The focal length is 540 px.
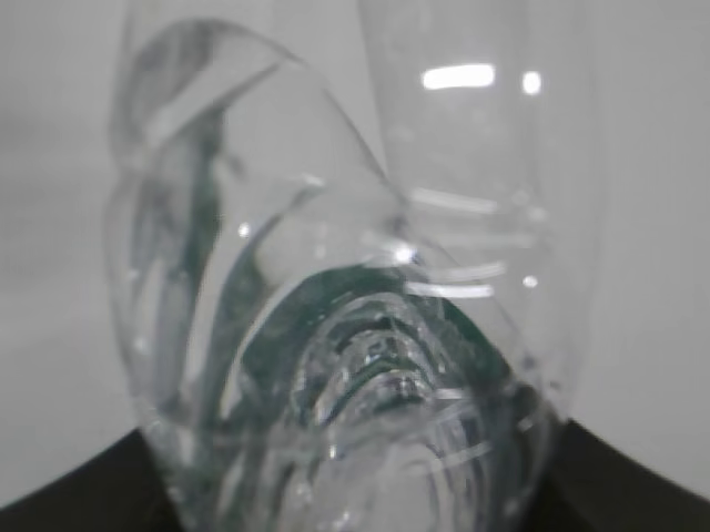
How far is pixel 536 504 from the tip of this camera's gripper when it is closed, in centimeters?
5.5

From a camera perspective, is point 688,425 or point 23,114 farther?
point 688,425

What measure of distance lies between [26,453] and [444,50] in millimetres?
309

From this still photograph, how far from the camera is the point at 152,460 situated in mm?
74

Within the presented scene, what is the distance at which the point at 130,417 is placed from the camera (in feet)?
0.78

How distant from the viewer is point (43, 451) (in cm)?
20.3

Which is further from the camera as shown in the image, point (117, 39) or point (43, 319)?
point (117, 39)

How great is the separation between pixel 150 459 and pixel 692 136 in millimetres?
435

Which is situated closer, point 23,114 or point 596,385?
point 23,114

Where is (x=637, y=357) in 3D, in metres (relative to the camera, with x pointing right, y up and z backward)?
(0.228, -0.091, -0.448)

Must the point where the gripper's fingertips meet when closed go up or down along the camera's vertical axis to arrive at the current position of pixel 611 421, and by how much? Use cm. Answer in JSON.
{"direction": "down", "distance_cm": 12.4}

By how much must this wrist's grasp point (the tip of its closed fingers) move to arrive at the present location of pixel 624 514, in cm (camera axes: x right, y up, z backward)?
(3.0, -0.4, 6.1)

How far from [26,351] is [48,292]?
0.078 ft

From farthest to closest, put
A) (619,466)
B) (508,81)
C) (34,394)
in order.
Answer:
(508,81) > (34,394) > (619,466)

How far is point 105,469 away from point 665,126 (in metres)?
0.44

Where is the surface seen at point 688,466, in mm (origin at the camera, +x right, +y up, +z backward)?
(267, -178, -443)

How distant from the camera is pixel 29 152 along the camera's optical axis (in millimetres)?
213

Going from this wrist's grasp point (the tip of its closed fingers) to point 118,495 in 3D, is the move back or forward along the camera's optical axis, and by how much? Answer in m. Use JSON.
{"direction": "back", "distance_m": 0.056}

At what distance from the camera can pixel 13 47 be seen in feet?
0.69

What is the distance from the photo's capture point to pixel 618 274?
443 mm

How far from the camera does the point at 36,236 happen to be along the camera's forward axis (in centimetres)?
21.1

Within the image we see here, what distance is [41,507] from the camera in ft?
0.21

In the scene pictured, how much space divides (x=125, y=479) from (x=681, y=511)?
66 millimetres

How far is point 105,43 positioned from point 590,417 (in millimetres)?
459

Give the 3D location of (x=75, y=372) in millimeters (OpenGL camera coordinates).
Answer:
(-112, -50, -218)

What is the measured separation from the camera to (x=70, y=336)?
218 mm

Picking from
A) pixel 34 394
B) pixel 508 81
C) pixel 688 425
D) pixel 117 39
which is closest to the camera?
pixel 34 394
